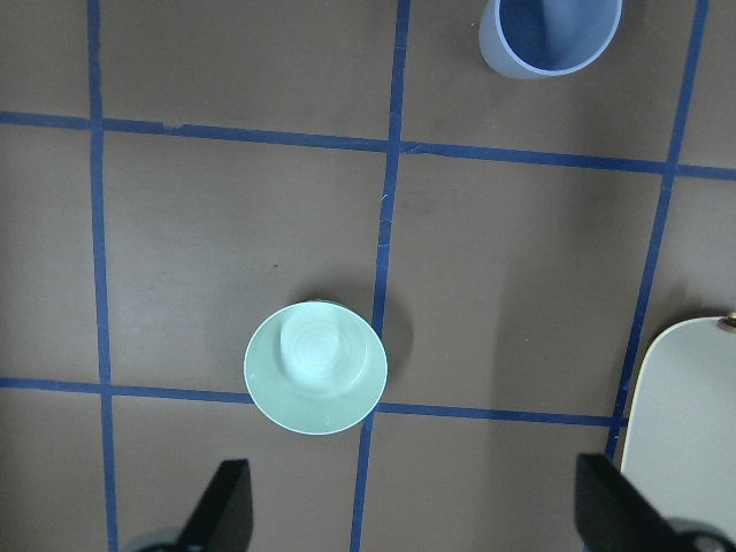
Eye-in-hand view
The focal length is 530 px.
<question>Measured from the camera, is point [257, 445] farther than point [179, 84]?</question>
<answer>yes</answer>
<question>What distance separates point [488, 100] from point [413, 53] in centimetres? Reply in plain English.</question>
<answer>Point [488, 100] and point [413, 53] are 7.1 centimetres apart.</answer>
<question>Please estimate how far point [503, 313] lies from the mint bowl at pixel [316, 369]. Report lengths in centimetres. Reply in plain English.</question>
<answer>Point [503, 313] and the mint bowl at pixel [316, 369] sit about 17.7 centimetres from each other.</answer>
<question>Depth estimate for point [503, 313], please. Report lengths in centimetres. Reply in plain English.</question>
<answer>In this image, the depth of point [503, 313] is roughly 48.1 centimetres.</answer>
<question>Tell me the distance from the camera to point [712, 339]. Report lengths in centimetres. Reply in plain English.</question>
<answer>From the look of it, point [712, 339] is 48.0 centimetres from the camera.</answer>
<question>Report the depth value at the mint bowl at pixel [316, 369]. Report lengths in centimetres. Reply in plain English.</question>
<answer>The mint bowl at pixel [316, 369] appears at a camera distance of 49.1 centimetres.</answer>
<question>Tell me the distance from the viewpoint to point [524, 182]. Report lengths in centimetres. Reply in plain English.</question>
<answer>The z-distance from the camera to point [524, 182] is 45.3 centimetres.</answer>
